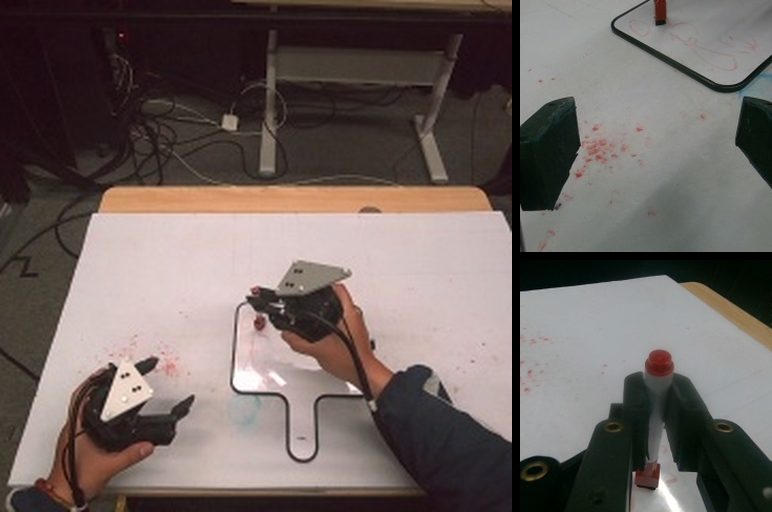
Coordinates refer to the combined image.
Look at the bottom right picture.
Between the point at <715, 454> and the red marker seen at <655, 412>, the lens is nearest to the point at <715, 454>.
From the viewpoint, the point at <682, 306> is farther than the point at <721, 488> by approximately 31.3 cm.
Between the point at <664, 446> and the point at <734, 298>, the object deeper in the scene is the point at <734, 298>.
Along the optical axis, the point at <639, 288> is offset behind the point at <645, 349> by 11.2 cm.
